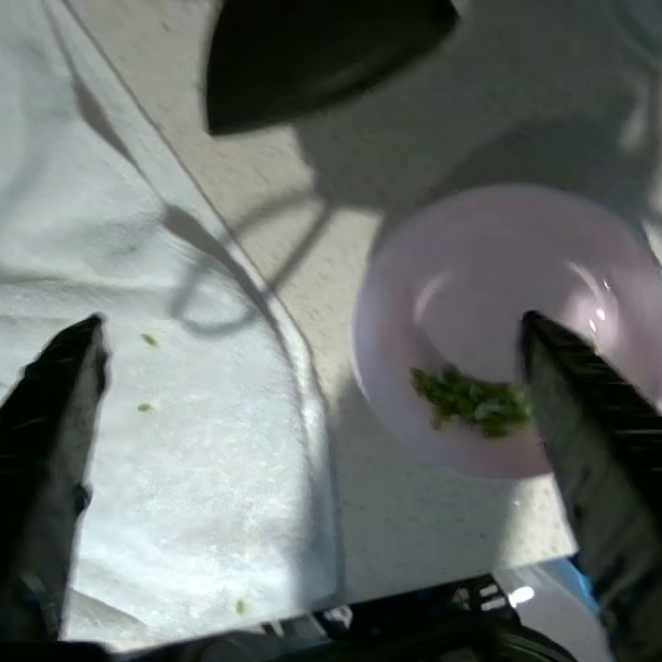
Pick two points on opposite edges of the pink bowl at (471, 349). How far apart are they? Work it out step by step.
Physical size ~ 12.5 cm
Endpoints: (376, 413), (642, 236)
Size in pixels = sqrt((642 - 376)**2 + (413 - 236)**2) = 320 px
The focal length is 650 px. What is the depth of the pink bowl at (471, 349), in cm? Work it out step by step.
Distance from the camera = focal length * physical size / size in pixels = 650 * 12.5 / 320 = 25.4 cm
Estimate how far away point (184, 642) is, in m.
0.417
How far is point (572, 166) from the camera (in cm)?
26.3
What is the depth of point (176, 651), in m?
0.420
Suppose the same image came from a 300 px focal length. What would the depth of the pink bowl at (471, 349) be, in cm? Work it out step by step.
Distance from the camera = focal length * physical size / size in pixels = 300 * 12.5 / 320 = 11.7 cm
